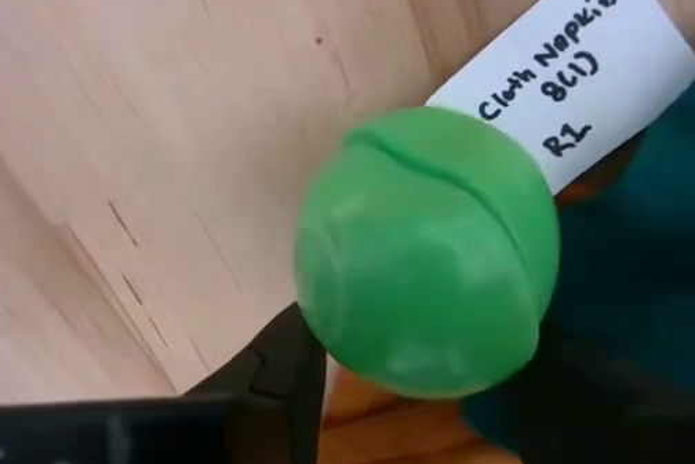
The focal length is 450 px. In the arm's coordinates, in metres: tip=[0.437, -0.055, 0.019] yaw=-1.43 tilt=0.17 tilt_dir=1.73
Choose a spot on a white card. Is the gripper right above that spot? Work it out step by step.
White card: at (595, 53)
Spot straight below the gripper: (403, 312)
Gap right in the image ≈ 0.038 m
Gap up in the image ≈ 0.059 m
Image right, in the arm's axes = (cos(yaw), sin(yaw)) = (cos(-1.43), sin(-1.43)) = (0.140, -0.990)
Image up, in the arm's axes = (-sin(yaw), cos(yaw)) = (0.990, 0.140)
Move = gap right × image right + gap up × image up = 0.038 × (0.140, -0.990) + 0.059 × (0.990, 0.140) = (0.064, -0.029) m
Target = tip + move = (0.437, -0.055) + (0.064, -0.029) = (0.501, -0.084) m
Length of the move = √(0.064² + (-0.029)²) = 0.070 m
Lined up (within 0.02 m)? 0.070 ≥ 0.02, so no
